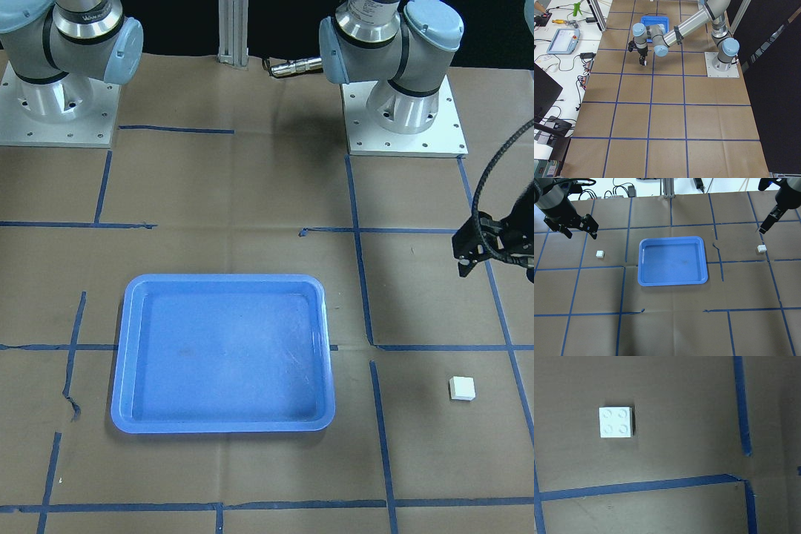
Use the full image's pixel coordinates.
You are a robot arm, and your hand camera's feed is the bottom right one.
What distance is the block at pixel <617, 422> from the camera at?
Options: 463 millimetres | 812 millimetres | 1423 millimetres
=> 463 millimetres
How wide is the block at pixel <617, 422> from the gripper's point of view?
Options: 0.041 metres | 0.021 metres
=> 0.041 metres
